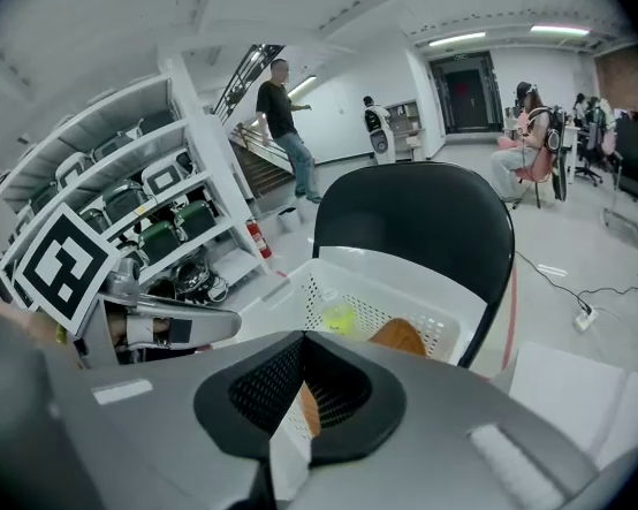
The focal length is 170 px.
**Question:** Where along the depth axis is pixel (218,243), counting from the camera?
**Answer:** About 1.87 m

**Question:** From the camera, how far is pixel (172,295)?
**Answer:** About 1.17 m

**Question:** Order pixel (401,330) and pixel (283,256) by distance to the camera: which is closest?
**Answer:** Pixel (401,330)

